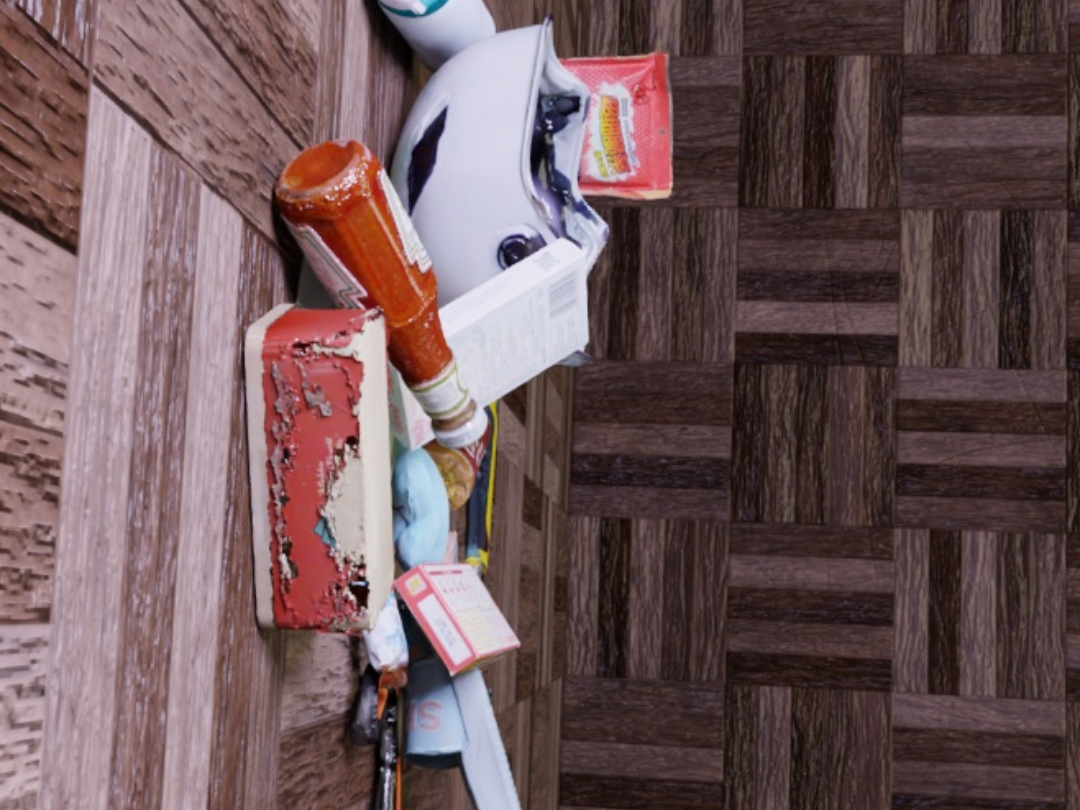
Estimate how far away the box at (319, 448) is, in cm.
80.9
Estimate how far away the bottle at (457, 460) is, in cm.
128.0
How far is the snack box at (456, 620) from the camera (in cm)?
110.1
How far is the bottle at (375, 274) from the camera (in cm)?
86.2
